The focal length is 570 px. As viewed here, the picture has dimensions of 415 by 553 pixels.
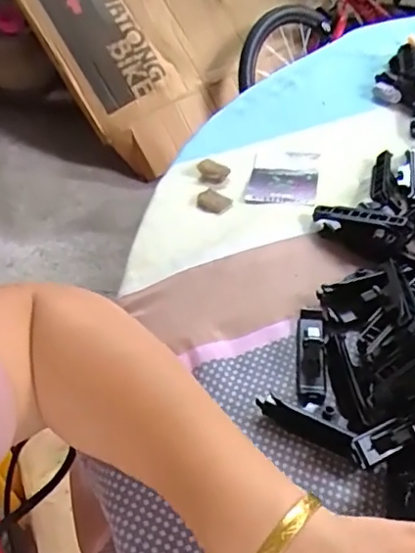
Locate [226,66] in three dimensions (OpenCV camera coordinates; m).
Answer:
(0.072, -0.717, 2.079)

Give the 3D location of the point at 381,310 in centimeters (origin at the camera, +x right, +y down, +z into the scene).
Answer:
(12.2, 2.4, 39.2)

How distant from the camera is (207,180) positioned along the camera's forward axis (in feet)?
1.763

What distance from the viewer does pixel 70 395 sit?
1.017 ft

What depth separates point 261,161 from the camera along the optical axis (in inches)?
22.12

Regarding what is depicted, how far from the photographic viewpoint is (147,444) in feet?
0.959

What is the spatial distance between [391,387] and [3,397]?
8.62 inches

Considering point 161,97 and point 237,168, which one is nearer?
point 237,168

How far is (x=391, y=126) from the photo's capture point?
0.611 metres

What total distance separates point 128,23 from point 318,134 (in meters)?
1.794

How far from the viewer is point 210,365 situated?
37.3 cm

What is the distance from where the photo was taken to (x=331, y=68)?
2.278 ft

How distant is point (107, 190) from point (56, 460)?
124.4cm

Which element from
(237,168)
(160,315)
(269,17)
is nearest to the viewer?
(160,315)

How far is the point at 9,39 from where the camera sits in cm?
253.9

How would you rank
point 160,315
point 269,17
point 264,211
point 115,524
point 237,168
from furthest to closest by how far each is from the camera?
1. point 269,17
2. point 237,168
3. point 264,211
4. point 160,315
5. point 115,524

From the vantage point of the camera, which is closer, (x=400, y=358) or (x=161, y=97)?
(x=400, y=358)

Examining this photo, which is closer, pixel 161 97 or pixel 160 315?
pixel 160 315

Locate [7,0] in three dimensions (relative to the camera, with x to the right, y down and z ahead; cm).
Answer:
(-75.6, -104.4, 242.8)

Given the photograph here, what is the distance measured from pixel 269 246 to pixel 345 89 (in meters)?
0.310

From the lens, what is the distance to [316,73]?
672mm

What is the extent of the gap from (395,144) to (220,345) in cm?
31.8

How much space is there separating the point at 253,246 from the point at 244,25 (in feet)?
6.729
